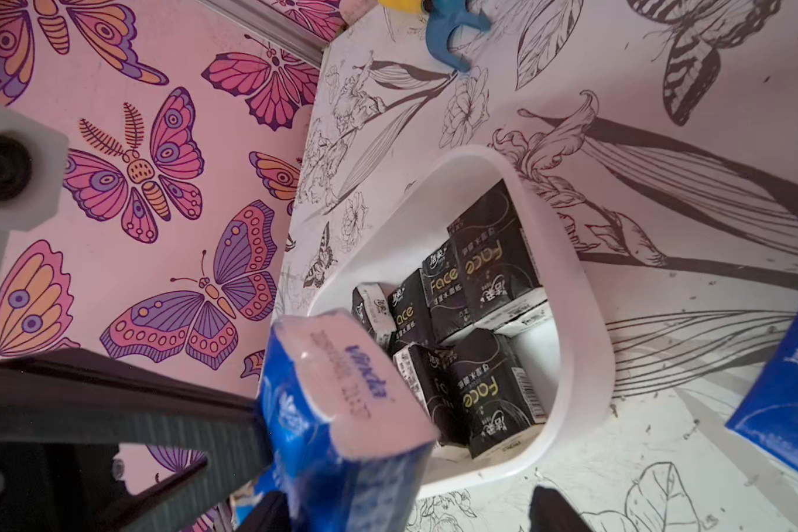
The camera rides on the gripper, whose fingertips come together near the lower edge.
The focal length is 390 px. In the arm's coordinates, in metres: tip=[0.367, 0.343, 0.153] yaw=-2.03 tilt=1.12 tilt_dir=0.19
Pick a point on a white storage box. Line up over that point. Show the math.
White storage box: at (587, 334)
Going straight down, the gripper lands at: (412, 513)
Gap right in the picture ≈ -0.001 m
Gap up in the picture ≈ 0.055 m
Picture right, in the arm's axes = (cos(yaw), sin(yaw)) = (cos(-2.03), sin(-2.03)) = (-0.443, -0.896)
Picture up, in the arm's axes = (-sin(yaw), cos(yaw)) = (0.896, -0.443)
Move = gap right × picture right + gap up × picture up = -0.001 × (-0.443, -0.896) + 0.055 × (0.896, -0.443) = (0.050, -0.023) m
New position = tip + move = (0.367, 0.343) + (0.050, -0.023) = (0.417, 0.320) m
Distance to move = √(0.050² + (-0.023)²) = 0.055 m
Lined up before moving (within 0.02 m)? 0.055 ≥ 0.02, so no
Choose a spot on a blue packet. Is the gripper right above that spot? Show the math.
Blue packet: at (344, 431)
Going straight down, the gripper lands at: (412, 513)
Gap right in the picture ≈ 0.012 m, ignoring height (the point only appears left of the landing spot because of the viewpoint)
Gap up in the picture ≈ 0.017 m
Picture right, in the arm's axes = (cos(yaw), sin(yaw)) = (cos(-2.03), sin(-2.03)) = (-0.443, -0.896)
Picture up, in the arm's axes = (-sin(yaw), cos(yaw)) = (0.896, -0.443)
Move = gap right × picture right + gap up × picture up = 0.012 × (-0.443, -0.896) + 0.017 × (0.896, -0.443) = (0.010, -0.018) m
New position = tip + move = (0.367, 0.343) + (0.010, -0.018) = (0.377, 0.325) m
Distance to move = √(0.010² + (-0.018)²) = 0.021 m
Lined up (within 0.02 m)? 0.021 ≥ 0.02, so no
